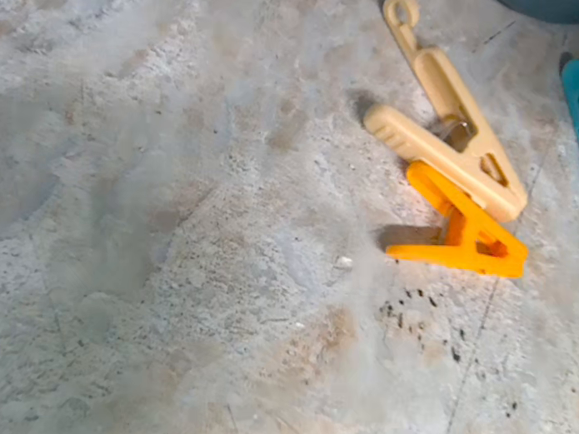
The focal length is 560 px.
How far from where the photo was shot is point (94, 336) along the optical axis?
0.495ft

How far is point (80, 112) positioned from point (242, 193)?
5.2 cm

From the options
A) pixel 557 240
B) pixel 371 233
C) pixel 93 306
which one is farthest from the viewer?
pixel 557 240

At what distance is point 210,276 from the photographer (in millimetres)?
164

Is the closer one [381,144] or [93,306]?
[93,306]

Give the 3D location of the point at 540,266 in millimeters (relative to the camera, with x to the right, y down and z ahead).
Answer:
(85, 16, 202)

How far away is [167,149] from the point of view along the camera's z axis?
6.46 inches

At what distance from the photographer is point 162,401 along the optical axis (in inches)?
6.08

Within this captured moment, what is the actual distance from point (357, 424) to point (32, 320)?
9.9 cm

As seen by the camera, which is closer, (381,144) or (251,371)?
(251,371)

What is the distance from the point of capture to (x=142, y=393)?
0.15 meters

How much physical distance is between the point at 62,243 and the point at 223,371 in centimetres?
5.7

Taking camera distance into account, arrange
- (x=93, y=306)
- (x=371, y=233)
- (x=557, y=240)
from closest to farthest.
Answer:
(x=93, y=306)
(x=371, y=233)
(x=557, y=240)

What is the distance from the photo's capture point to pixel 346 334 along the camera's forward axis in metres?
0.17

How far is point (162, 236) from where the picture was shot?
0.16 metres

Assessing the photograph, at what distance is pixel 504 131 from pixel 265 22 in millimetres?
92

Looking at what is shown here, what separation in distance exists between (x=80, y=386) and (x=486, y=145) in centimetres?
14.1

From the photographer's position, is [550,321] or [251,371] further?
[550,321]

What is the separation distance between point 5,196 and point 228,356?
0.247 feet

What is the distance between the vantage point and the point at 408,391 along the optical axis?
0.589 feet

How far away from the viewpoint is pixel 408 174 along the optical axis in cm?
18.6

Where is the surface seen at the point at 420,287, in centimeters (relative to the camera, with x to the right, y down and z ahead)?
(4.1, 2.2, 18.6)

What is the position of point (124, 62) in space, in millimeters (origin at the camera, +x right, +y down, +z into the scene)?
(-50, -43, 163)
